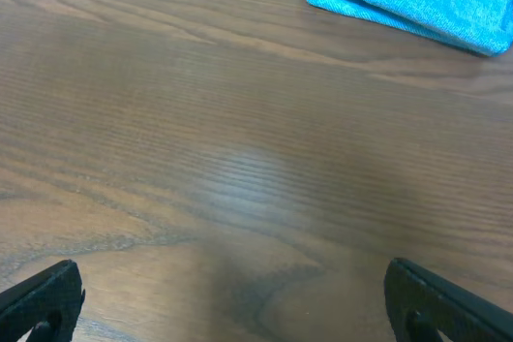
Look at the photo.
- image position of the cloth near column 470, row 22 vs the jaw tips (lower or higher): Higher.
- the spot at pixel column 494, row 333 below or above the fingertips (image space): Below.
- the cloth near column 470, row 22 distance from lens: 29.4 centimetres.
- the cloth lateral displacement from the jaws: Right: 22.7 centimetres.
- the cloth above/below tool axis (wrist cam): Up: 7.4 centimetres.
